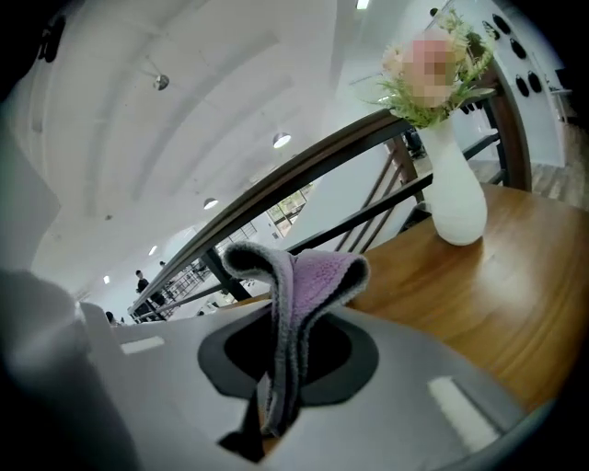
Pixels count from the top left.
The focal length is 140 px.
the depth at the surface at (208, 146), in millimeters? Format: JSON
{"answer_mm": 3635}
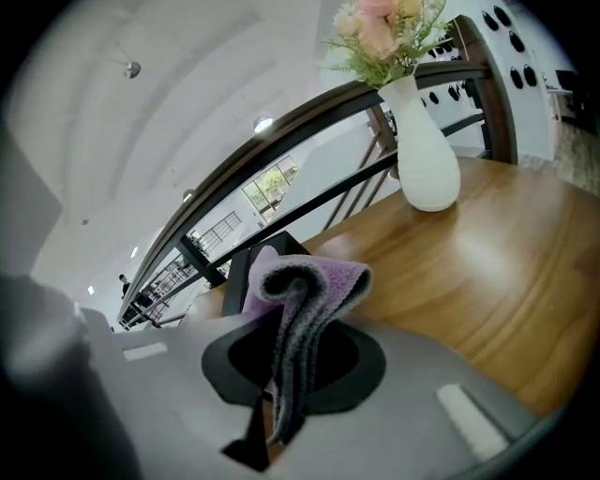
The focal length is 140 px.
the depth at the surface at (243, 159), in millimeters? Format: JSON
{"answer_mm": 352}
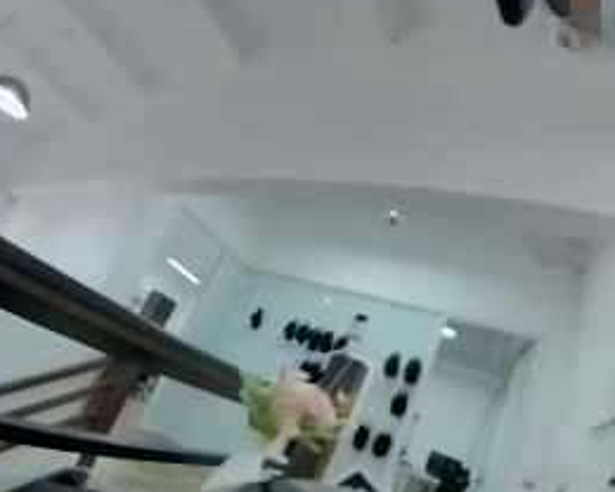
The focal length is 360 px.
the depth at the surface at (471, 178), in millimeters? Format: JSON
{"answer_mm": 2087}
